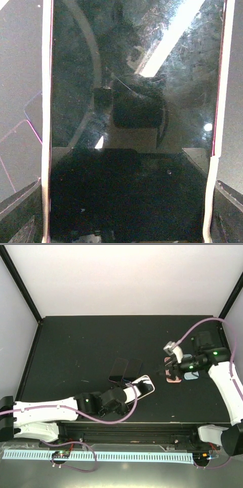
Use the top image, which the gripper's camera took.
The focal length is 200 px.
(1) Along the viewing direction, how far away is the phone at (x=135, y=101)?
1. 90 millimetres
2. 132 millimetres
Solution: 1.
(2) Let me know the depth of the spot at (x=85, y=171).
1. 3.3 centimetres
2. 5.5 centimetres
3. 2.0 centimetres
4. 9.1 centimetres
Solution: 4.
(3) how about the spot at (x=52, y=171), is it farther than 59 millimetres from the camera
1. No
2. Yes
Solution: 2.
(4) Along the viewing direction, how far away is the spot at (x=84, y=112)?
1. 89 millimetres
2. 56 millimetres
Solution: 1.
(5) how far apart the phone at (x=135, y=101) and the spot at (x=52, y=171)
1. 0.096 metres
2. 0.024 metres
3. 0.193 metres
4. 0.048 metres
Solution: 4.
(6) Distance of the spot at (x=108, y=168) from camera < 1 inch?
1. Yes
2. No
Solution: 2.
